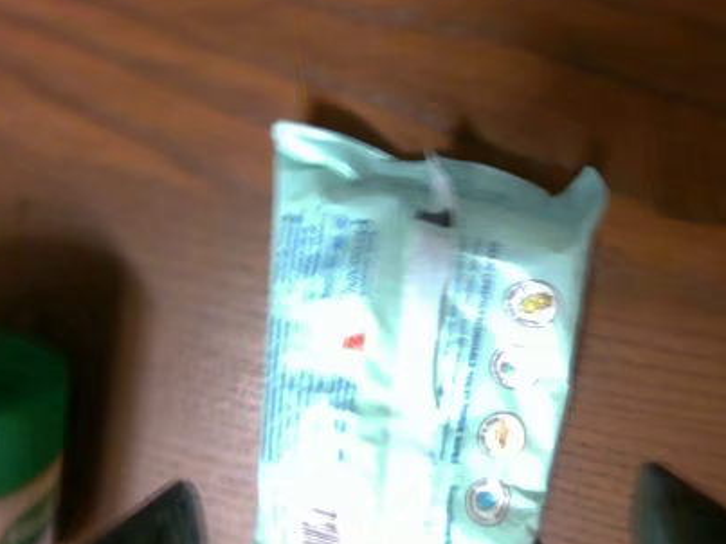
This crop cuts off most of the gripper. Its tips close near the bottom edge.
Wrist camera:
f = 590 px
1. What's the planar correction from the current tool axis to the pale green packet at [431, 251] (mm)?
6 mm to the right and 26 mm up.
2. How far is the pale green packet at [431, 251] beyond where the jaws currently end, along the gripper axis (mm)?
Roughly 60 mm.
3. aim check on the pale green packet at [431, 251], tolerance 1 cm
no
